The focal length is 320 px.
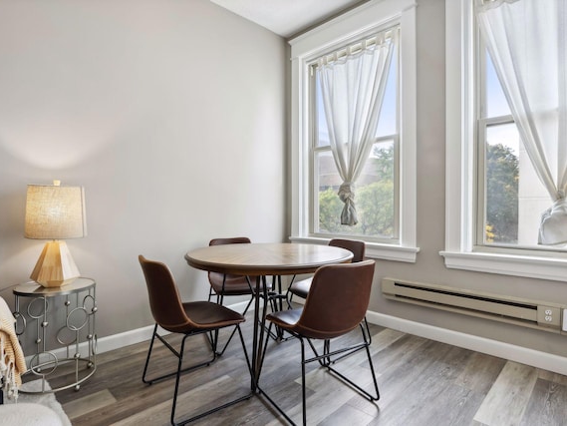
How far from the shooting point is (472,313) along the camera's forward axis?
253 centimetres

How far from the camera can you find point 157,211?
2.75 m

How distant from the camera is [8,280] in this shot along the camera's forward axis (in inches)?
80.8

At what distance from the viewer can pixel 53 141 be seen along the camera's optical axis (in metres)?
2.22

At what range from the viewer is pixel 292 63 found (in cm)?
386

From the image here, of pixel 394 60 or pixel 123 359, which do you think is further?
pixel 394 60

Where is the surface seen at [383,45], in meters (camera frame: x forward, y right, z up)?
(3.10, 0.94, 1.58)

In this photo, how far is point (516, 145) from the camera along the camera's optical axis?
97.0 inches

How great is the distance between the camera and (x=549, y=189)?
2.25m

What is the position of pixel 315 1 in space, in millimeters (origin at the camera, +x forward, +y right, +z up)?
(3210, 312, 2082)

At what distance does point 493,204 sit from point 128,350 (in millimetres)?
3056

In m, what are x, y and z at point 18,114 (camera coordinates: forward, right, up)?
(2.08, -1.74, 0.65)

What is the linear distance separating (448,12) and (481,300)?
2.26 meters

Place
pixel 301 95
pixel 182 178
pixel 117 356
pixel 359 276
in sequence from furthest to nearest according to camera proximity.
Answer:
pixel 301 95 → pixel 182 178 → pixel 117 356 → pixel 359 276

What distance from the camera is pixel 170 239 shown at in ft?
9.30

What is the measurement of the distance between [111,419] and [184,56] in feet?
9.16

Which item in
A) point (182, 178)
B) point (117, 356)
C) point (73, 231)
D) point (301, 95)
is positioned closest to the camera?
point (73, 231)

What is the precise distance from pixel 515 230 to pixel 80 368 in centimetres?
327

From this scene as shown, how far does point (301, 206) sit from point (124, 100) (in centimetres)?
214

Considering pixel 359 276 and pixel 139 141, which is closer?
pixel 359 276

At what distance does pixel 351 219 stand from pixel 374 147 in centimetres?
77

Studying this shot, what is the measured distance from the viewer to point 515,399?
191cm
